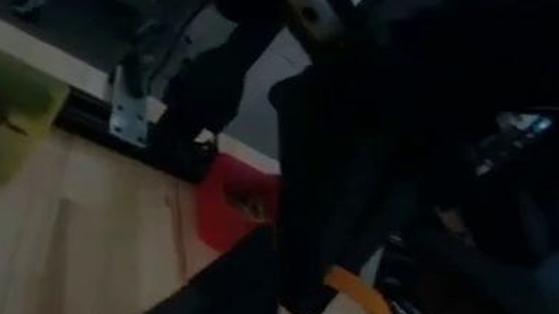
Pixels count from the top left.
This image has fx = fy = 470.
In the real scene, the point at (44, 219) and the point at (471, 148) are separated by 43 centimetres, point to point.
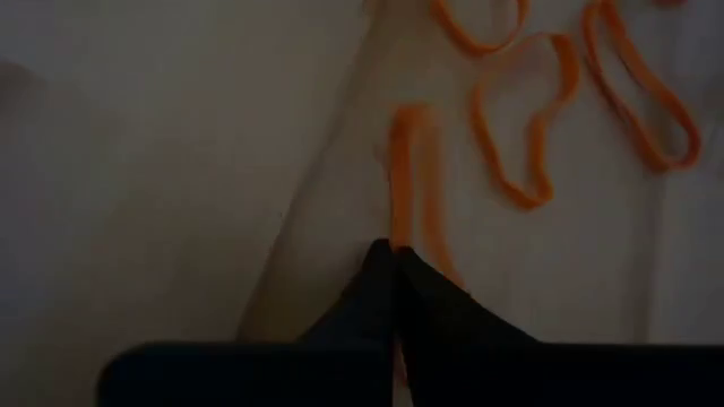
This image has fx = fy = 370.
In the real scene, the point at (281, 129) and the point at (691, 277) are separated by 17 centimetres, point to point.
